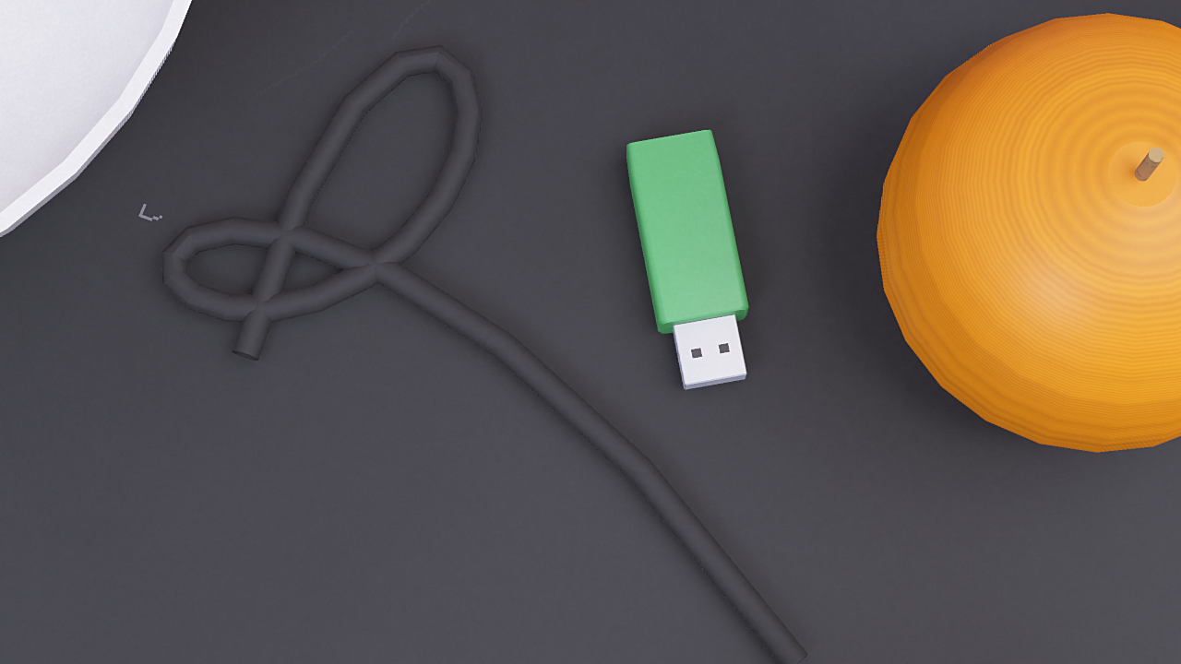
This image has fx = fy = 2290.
**Question:** distance camera the USB stick seen at 690,254
**Answer:** 435 mm.

**Question:** distance camera the surface at 927,76
**Answer:** 453 mm.

**Question:** distance camera the surface at 433,576
**Answer:** 431 mm.

